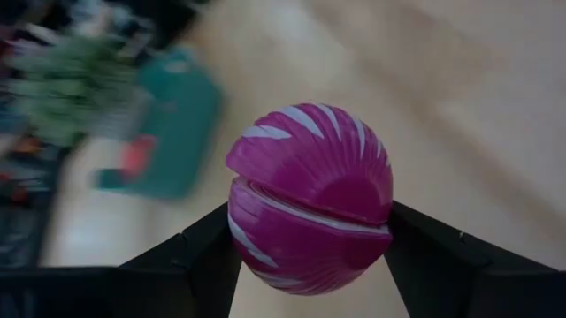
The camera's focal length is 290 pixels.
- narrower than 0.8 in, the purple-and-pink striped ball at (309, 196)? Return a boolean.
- False
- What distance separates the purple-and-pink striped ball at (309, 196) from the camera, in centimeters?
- 7.1 cm
